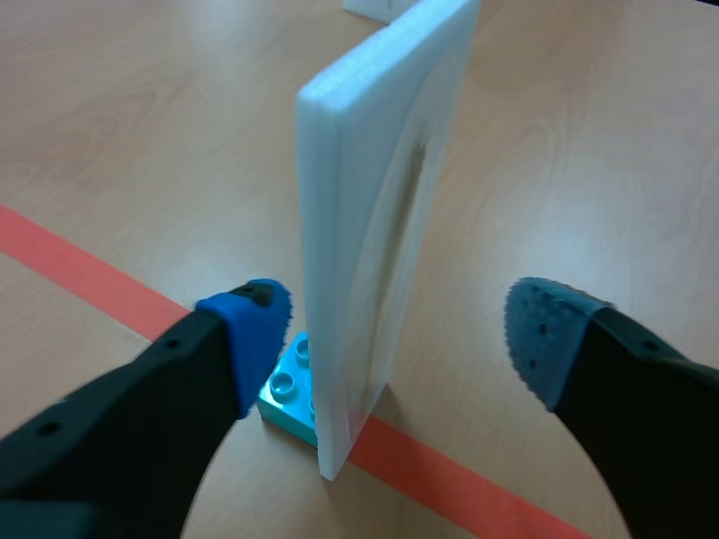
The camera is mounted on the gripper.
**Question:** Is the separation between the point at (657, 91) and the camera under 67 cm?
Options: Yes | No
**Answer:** Yes

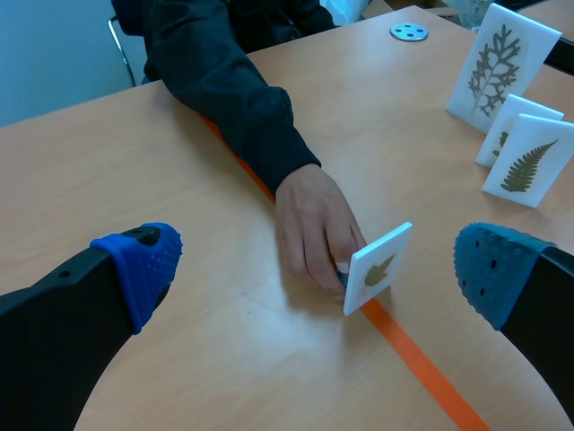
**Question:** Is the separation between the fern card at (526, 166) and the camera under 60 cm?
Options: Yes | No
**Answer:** Yes

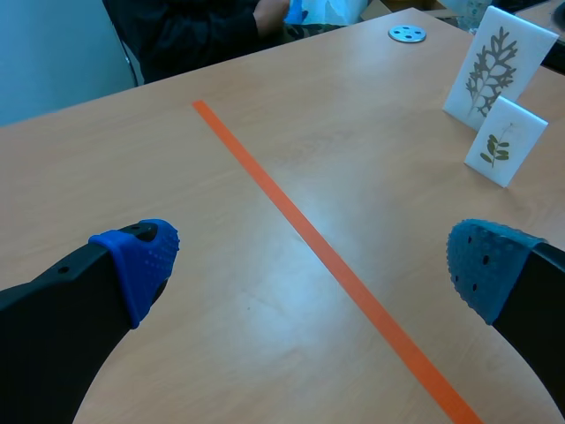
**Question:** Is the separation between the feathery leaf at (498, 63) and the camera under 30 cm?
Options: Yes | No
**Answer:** No

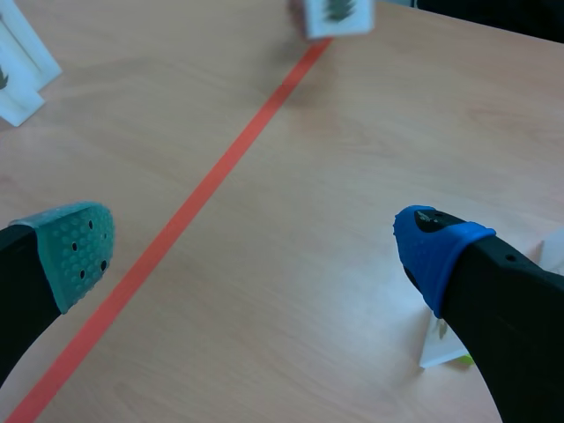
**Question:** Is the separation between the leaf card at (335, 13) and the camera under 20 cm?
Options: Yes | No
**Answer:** No

